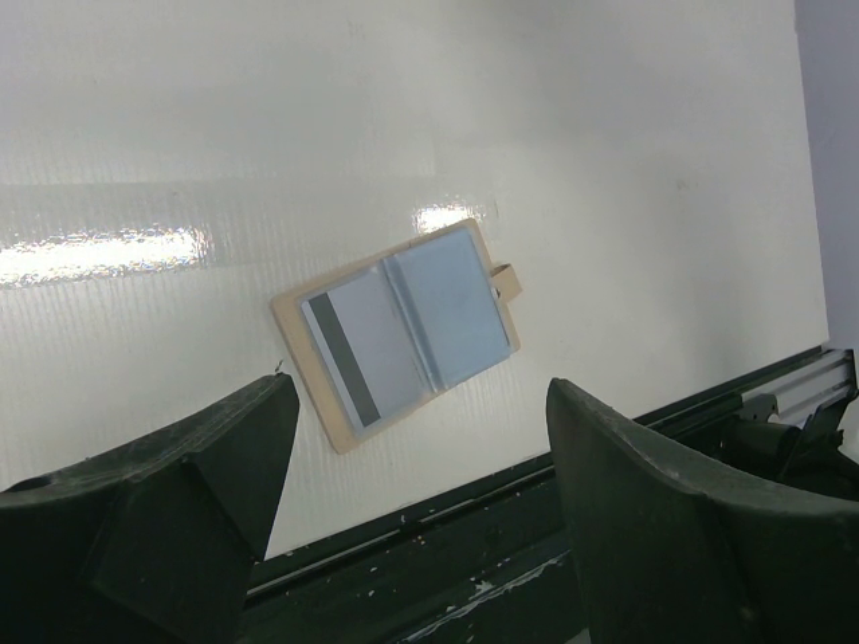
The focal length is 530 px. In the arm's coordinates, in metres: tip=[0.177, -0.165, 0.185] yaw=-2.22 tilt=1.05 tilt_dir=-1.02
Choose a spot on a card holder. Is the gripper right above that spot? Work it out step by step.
Card holder: pixel (404, 334)
Where the gripper would land: (268, 367)
Error right in the picture ~ 0.085 m
Error up in the picture ~ 0.020 m
Picture right, in the arm's axes = (cos(yaw), sin(yaw)) = (cos(-2.22), sin(-2.22)) = (-0.605, -0.797)
Picture up, in the arm's axes = (-sin(yaw), cos(yaw)) = (0.797, -0.605)
Move = error right * picture right + error up * picture up = 0.085 * (-0.605, -0.797) + 0.020 * (0.797, -0.605) = (-0.035, -0.080) m
New position = tip + move = (0.177, -0.165) + (-0.035, -0.080) = (0.142, -0.245) m
Length of the move = sqrt((-0.035)**2 + (-0.080)**2) = 0.087 m
Lined up (within 0.02 m)? 0.087 >= 0.02, so no
